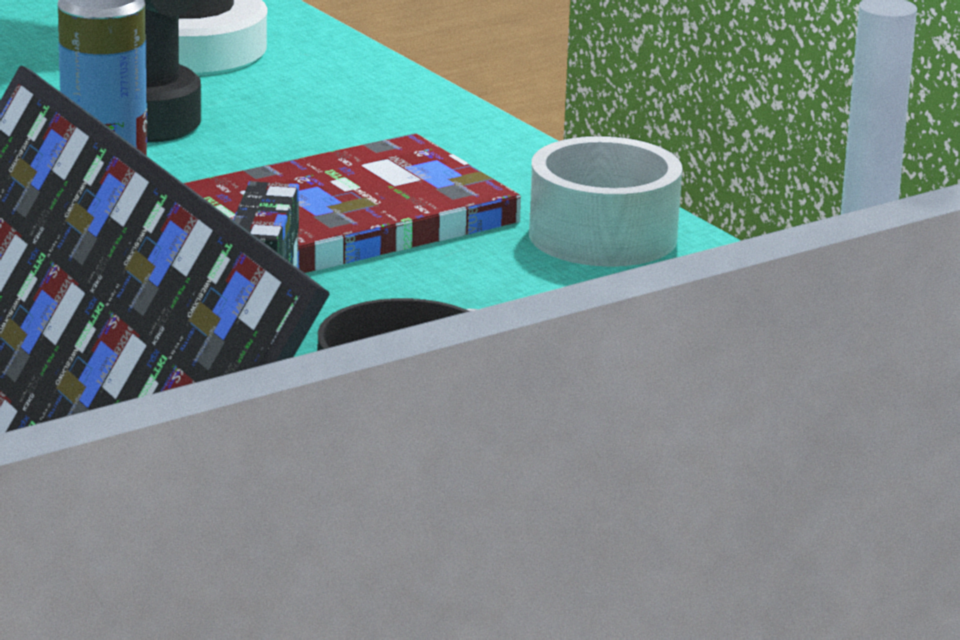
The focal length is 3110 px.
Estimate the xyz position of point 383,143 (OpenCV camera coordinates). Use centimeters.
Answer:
(-6.2, -11.4, 201.4)

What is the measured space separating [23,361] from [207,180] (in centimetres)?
39.9

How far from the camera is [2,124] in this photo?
1662mm

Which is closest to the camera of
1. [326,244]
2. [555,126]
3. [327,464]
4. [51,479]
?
[51,479]

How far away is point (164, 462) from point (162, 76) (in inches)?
40.80

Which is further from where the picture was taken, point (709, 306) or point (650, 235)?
point (650, 235)

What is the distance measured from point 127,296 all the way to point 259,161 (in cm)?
51.2

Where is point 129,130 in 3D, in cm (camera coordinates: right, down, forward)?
(-21.7, -11.7, 192.3)

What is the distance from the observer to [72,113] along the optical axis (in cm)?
161.8

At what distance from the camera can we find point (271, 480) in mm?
1066

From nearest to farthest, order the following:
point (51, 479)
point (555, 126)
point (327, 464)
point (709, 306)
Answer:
1. point (51, 479)
2. point (327, 464)
3. point (709, 306)
4. point (555, 126)

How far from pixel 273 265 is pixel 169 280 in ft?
0.25

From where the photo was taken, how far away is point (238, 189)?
76.23 inches

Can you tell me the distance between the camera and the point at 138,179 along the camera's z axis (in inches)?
61.17

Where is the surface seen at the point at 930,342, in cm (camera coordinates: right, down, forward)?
(17.9, 0.9, 123.6)

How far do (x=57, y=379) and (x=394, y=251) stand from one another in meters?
0.40

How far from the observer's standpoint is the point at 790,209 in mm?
2461

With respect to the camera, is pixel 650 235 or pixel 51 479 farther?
pixel 650 235

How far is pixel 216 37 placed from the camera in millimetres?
2155

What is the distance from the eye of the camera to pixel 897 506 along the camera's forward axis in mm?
1262

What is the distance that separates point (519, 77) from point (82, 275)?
2.93 meters

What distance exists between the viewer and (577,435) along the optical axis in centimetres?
114.2

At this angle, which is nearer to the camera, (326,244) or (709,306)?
(709,306)
